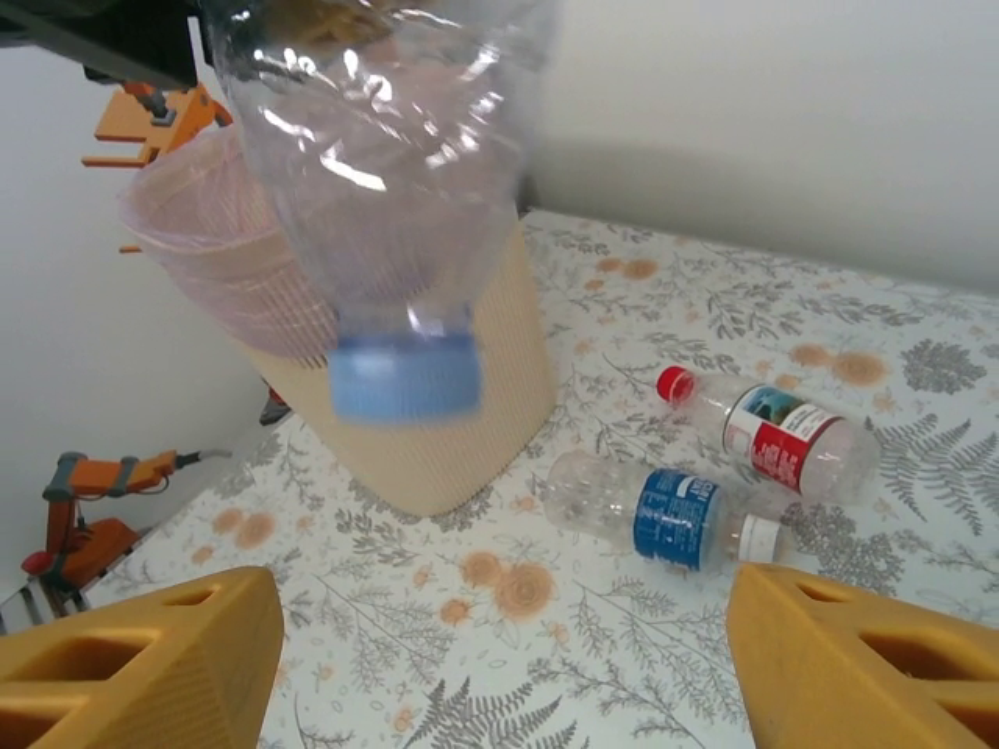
**For an observer opposite the camera and looking at it, does the blue cap located at (403, 379) appear to the right of the blue label located at (670, 520)?**
yes

**If a spotlight sweeping sideways lit the blue cap located at (403, 379) first and then the blue label located at (670, 520), which way was it moving, left or right?**
right

**Considering only the blue cap located at (403, 379) and the blue label located at (670, 520), is the blue cap located at (403, 379) in the foreground or the background?**
the foreground

